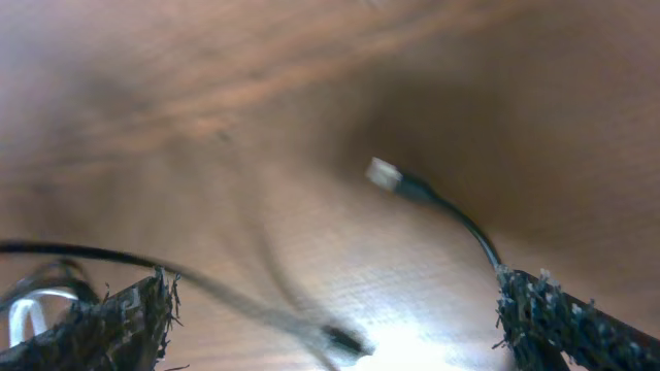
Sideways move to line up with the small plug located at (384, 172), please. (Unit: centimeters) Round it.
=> 3 centimeters right, more or less.
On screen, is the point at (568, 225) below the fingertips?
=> No.
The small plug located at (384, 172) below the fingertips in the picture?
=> No.
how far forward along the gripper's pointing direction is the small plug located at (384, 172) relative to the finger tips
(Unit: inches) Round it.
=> Roughly 4 inches ahead of the tips.
